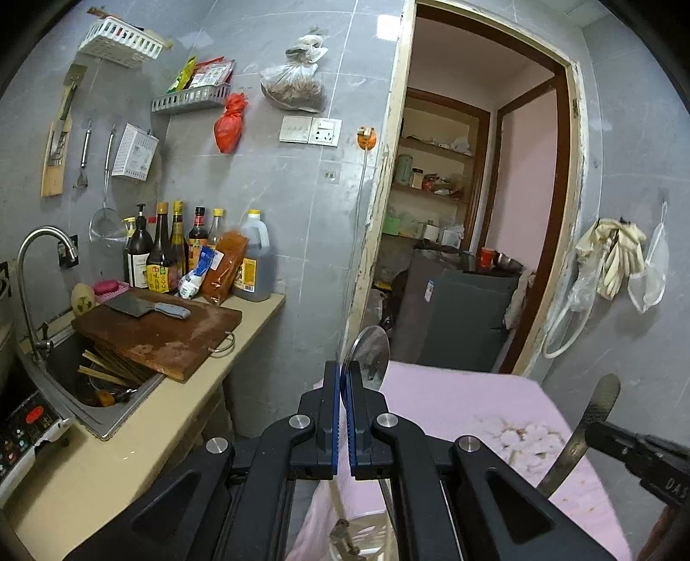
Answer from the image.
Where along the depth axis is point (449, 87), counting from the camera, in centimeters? 143.9
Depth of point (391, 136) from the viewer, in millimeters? 643
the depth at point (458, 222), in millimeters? 1909
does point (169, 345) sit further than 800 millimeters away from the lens Nope.
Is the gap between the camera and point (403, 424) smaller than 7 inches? Yep.
